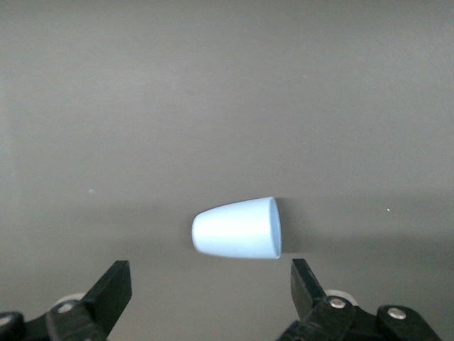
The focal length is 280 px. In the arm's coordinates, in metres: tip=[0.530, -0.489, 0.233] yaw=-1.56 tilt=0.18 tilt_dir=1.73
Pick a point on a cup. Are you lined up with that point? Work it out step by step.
Cup: at (238, 230)
Spot straight below the gripper: (248, 204)
Gap right in the picture ≈ -0.009 m
Gap up in the picture ≈ -0.026 m
Picture right, in the arm's axes = (cos(yaw), sin(yaw)) = (cos(-1.56), sin(-1.56)) = (0.011, -1.000)
Picture up, in the arm's axes = (-sin(yaw), cos(yaw)) = (1.000, 0.011)
Move = gap right × picture right + gap up × picture up = -0.009 × (0.011, -1.000) + (-0.026) × (1.000, 0.011) = (-0.026, 0.009) m
Goal = tip + move = (0.530, -0.489) + (-0.026, 0.009) = (0.504, -0.480) m
Distance to move = √((-0.026)² + 0.009²) = 0.028 m
Lined up (within 0.02 m)? 0.028 ≥ 0.02, so no
